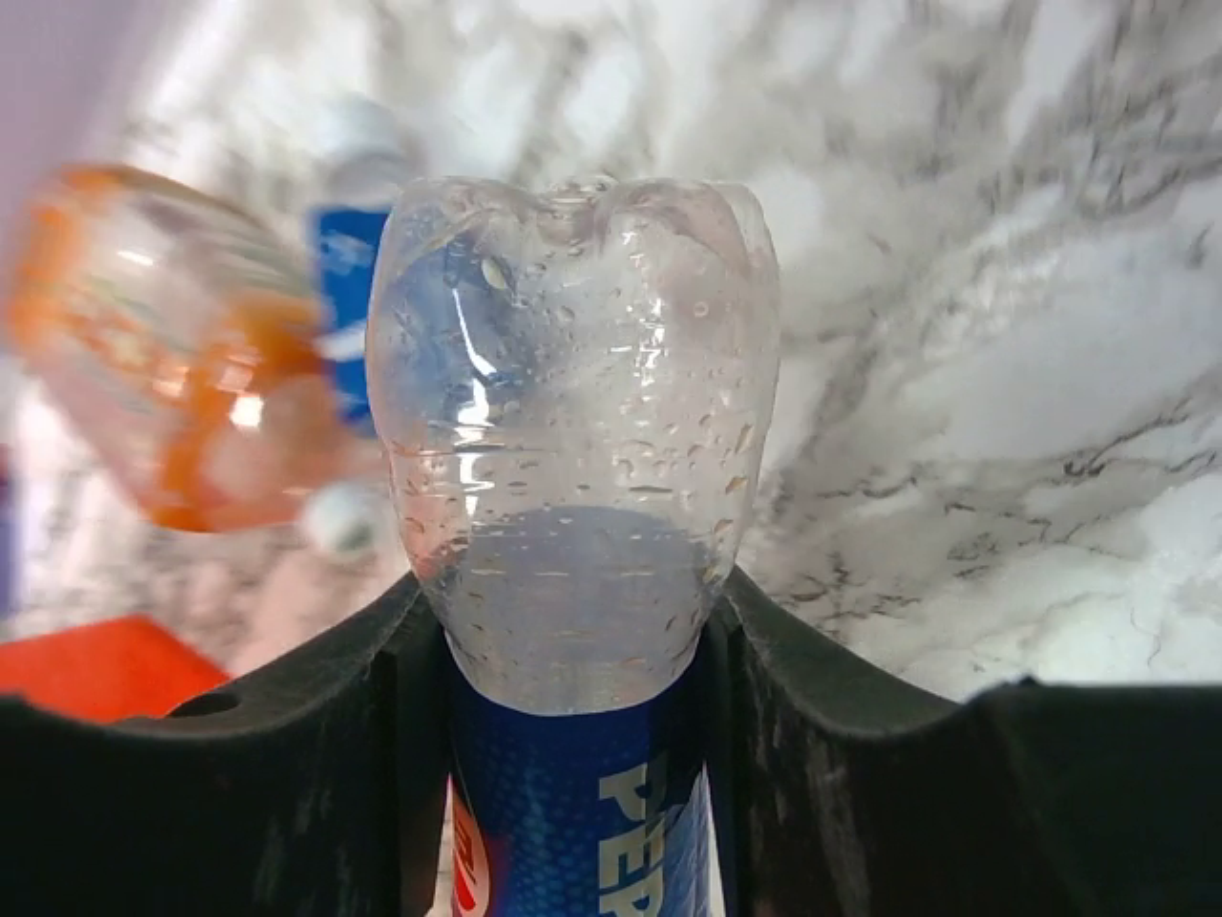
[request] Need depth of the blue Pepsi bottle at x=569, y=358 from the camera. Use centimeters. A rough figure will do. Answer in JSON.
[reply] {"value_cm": 10}
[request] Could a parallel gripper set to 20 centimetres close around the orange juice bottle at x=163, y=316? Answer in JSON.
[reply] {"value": true}
